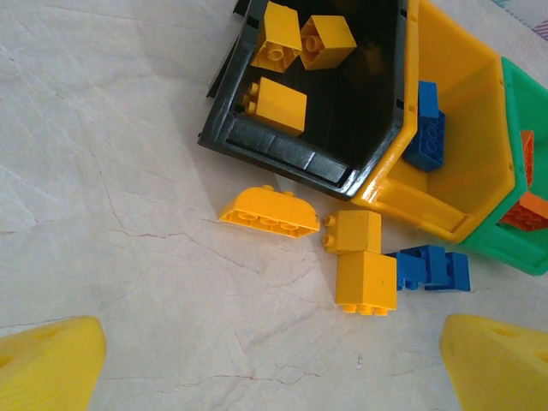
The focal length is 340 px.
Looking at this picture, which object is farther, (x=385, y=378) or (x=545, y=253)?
(x=545, y=253)

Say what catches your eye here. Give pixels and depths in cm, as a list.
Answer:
- yellow-orange bin (467, 184): 29.7 cm
- blue brick (425, 128): 32.4 cm
- green bin (514, 248): 30.7 cm
- black bin (282, 154): 22.7 cm
- arched yellow brick (270, 212): 21.6 cm

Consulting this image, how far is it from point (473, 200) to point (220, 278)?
8.80 inches

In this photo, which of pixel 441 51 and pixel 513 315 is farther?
pixel 513 315

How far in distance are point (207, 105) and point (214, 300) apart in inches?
5.58

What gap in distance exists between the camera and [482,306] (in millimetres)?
332

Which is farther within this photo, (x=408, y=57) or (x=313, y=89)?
(x=313, y=89)

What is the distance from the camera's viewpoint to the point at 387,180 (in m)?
0.25

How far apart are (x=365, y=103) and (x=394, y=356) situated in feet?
0.67

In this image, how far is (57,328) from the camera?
8.1 cm

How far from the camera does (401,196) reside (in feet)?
0.84

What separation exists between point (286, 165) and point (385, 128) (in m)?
0.07

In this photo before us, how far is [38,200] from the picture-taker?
0.19m

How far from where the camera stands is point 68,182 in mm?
198

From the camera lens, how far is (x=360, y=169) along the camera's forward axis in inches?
9.39

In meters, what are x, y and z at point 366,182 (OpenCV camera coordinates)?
(0.071, -0.017, 0.245)

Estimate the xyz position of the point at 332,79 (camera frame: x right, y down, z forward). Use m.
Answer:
(0.060, -0.119, 0.314)

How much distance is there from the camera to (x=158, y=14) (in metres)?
0.25
